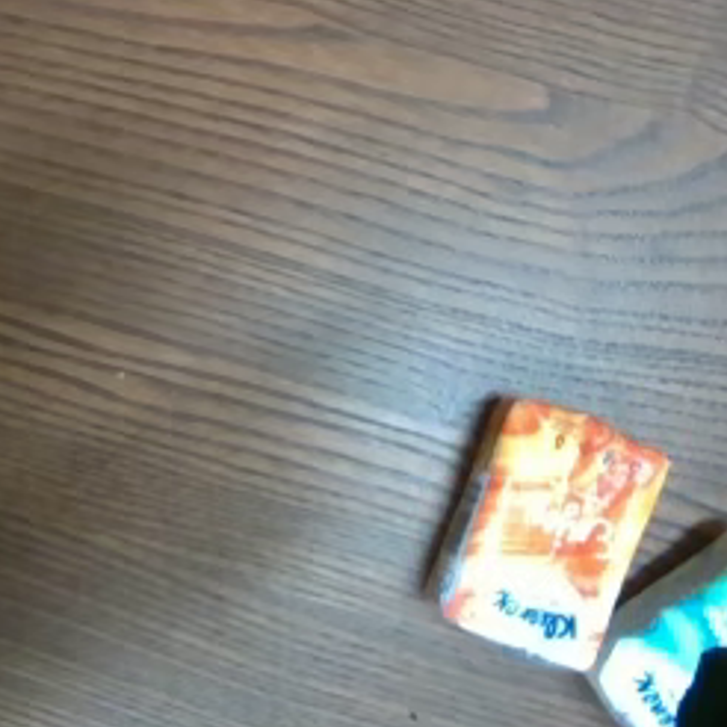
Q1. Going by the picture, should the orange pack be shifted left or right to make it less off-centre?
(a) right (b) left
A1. (b)

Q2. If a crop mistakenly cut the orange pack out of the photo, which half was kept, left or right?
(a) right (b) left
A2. (b)

